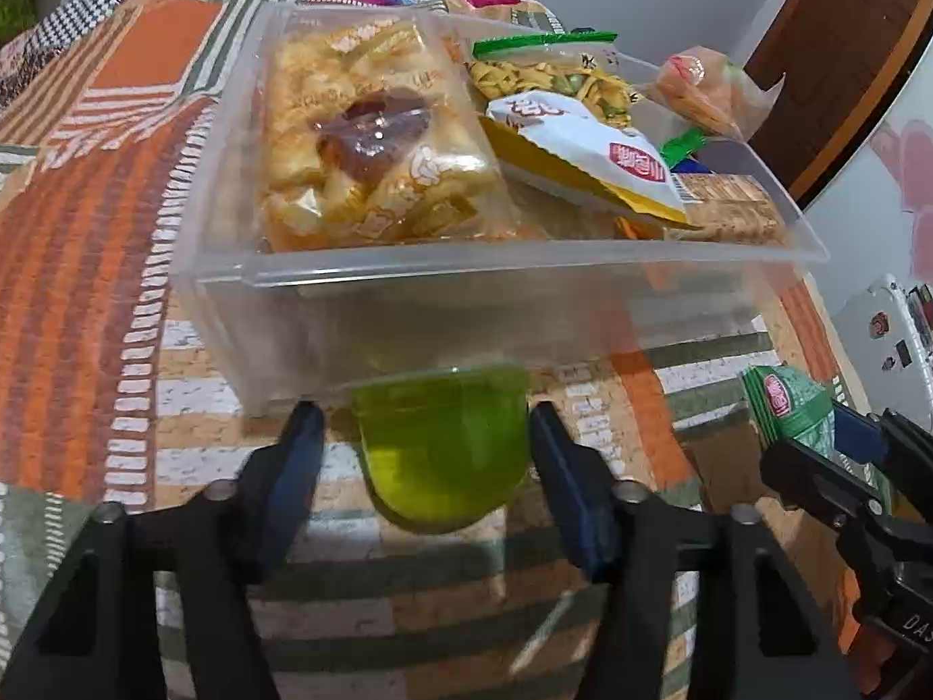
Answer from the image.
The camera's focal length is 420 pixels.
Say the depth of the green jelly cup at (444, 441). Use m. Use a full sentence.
The green jelly cup at (444, 441) appears at a camera distance of 0.101 m.

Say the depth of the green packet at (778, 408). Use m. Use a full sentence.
The green packet at (778, 408) appears at a camera distance of 0.097 m.

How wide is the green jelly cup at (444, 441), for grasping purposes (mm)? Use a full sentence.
To grasp the green jelly cup at (444, 441), the gripper must open about 43 mm.

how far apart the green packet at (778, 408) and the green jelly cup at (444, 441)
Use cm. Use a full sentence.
The estimated distance from the green jelly cup at (444, 441) to the green packet at (778, 408) is 11.1 cm.

